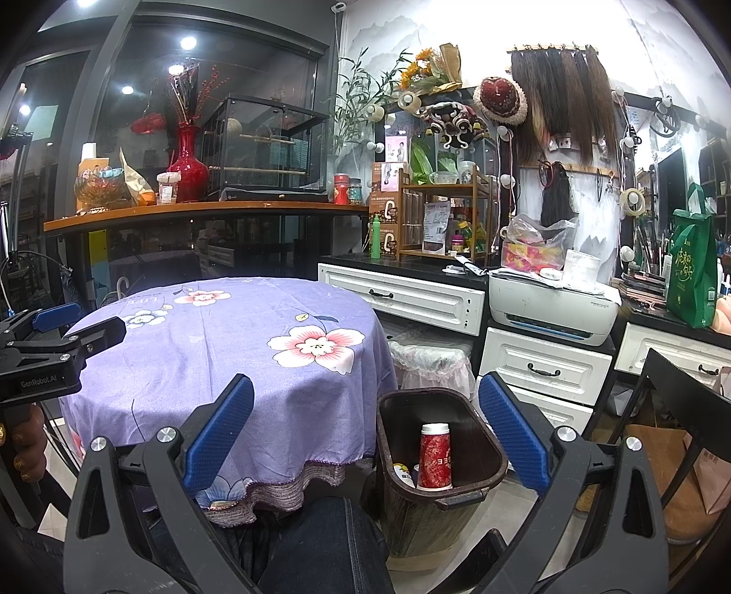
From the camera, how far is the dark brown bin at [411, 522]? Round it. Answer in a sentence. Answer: From the viewpoint of this photo, the dark brown bin at [411, 522] is 38 centimetres away.
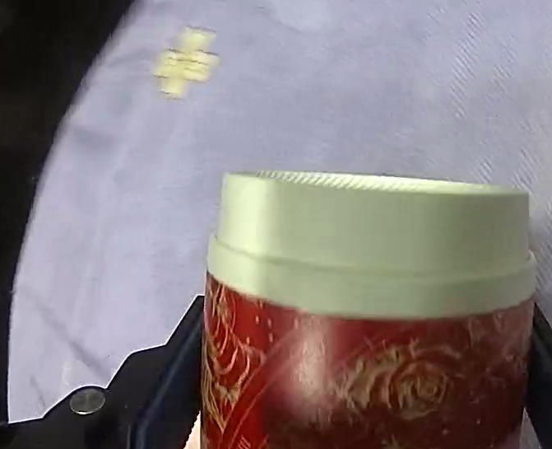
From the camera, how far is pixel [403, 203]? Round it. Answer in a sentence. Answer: From the viewpoint of this photo, pixel [403, 203] is 7 centimetres away.
